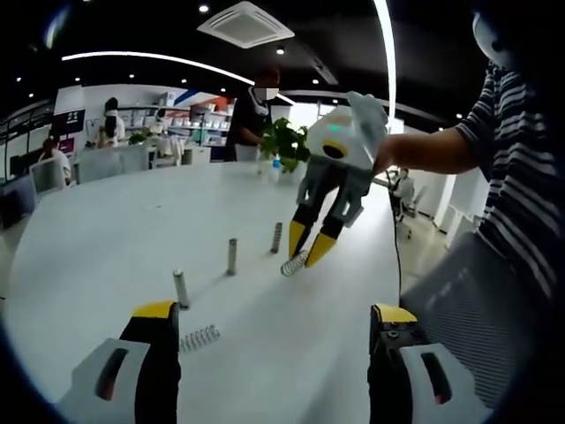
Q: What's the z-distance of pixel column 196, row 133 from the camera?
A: I'd estimate 368cm.
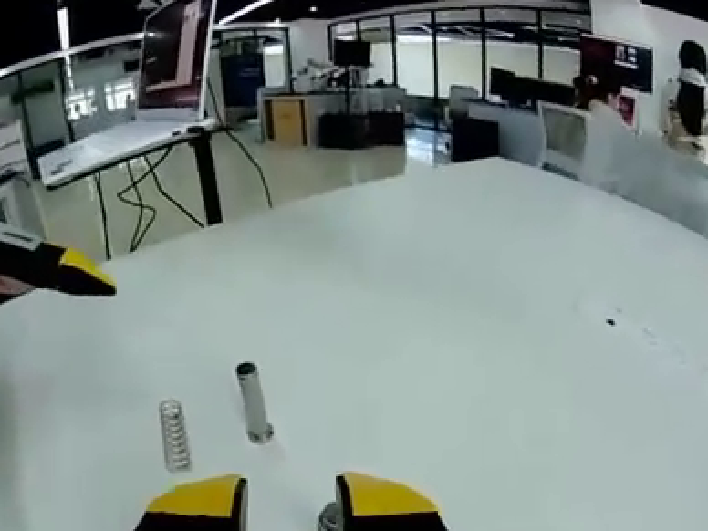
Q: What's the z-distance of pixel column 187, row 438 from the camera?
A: I'd estimate 21cm.
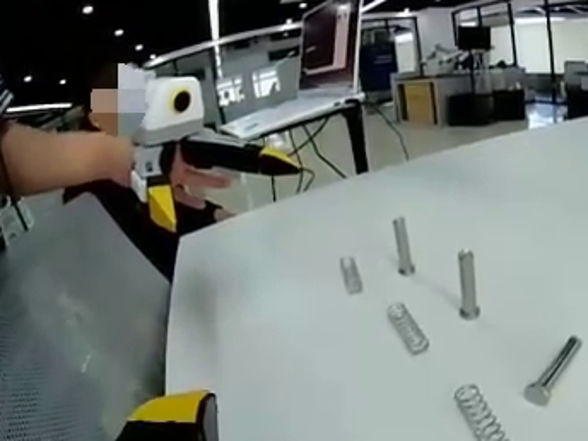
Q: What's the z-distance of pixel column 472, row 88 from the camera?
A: I'd estimate 436cm.
